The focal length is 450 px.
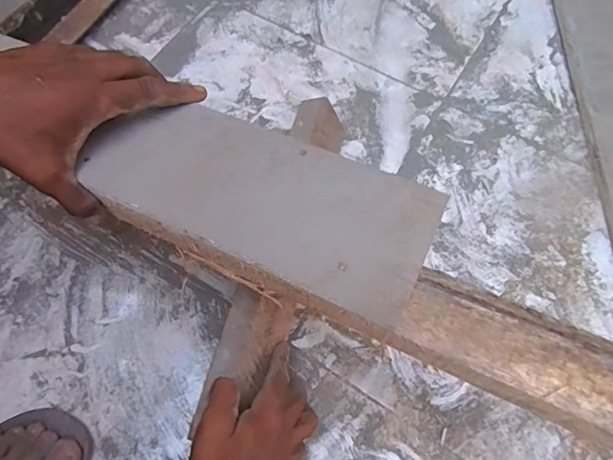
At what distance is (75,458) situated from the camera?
0.422 m

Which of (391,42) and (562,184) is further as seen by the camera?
(391,42)

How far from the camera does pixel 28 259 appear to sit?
53.2 centimetres

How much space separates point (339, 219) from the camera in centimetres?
30.5

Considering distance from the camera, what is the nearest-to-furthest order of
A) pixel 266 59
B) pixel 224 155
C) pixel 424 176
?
pixel 224 155
pixel 424 176
pixel 266 59

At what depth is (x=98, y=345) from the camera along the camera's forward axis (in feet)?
1.620

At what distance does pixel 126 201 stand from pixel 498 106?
53.2 centimetres

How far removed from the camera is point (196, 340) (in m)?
0.502

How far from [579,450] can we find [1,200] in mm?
724

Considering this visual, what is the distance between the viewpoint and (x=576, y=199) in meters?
0.588

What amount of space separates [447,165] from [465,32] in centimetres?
23.5

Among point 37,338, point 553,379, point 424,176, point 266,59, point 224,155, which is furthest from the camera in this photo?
point 266,59

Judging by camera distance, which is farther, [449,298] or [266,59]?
[266,59]

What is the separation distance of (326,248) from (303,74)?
434 millimetres

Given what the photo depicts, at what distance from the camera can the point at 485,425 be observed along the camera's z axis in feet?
1.569

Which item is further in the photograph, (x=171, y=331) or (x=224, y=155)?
(x=171, y=331)

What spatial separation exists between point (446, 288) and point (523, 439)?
28.3 cm

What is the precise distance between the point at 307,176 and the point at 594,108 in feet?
1.652

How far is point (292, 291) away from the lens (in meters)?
0.312

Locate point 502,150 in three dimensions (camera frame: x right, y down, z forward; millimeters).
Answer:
(256, -105, 614)

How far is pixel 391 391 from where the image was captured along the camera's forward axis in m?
0.488

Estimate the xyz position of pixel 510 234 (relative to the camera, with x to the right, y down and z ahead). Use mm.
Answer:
(244, 6, 565)

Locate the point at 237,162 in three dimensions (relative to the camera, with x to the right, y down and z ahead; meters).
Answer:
(-0.051, -0.050, 0.328)
